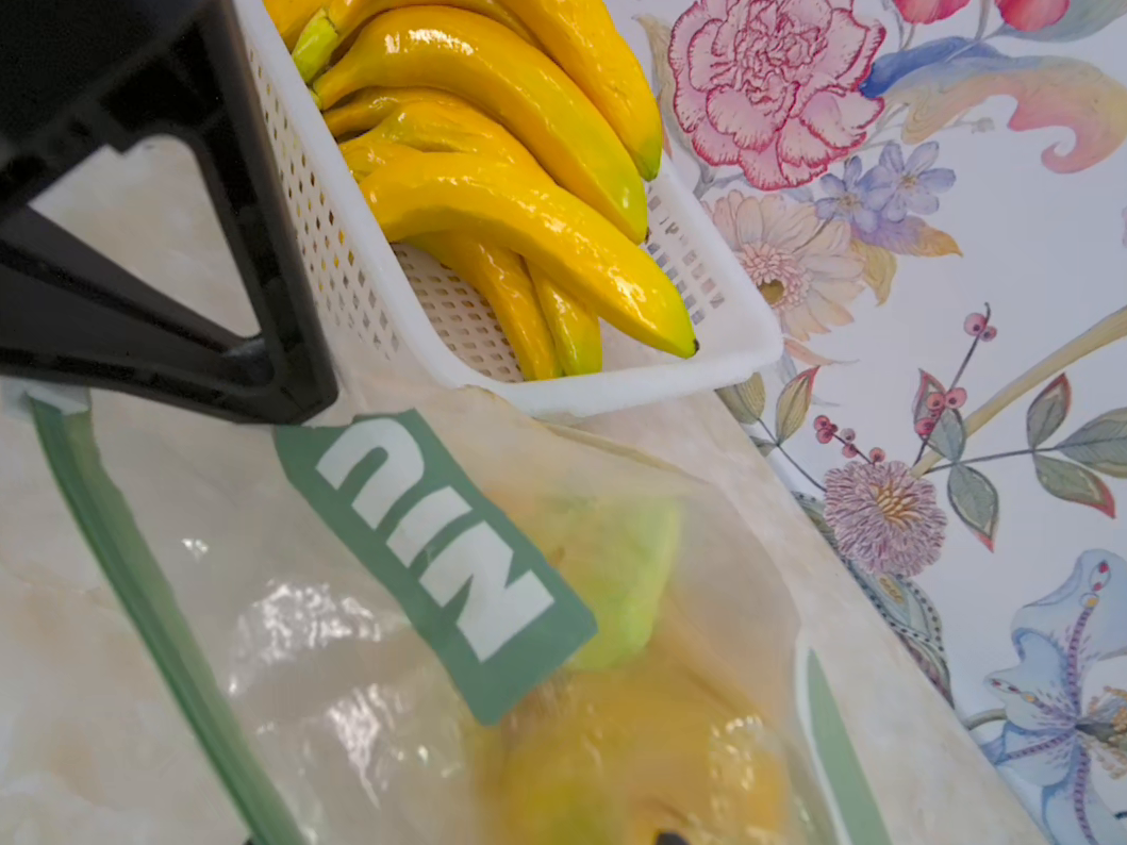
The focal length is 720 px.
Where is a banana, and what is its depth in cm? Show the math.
Position in the image: (447, 49)
Opposite edges: (353, 41), (630, 161)
Apparent size = √((630 - 353)² + (161 - 41)²) = 302 px
Real size ≈ 16.0 cm
Distance from the camera = focal length · real size / apparent size = 720 · 16.0 / 302 = 38.1 cm
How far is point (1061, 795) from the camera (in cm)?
51.9
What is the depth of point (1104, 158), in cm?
40.3
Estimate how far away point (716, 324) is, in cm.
42.5
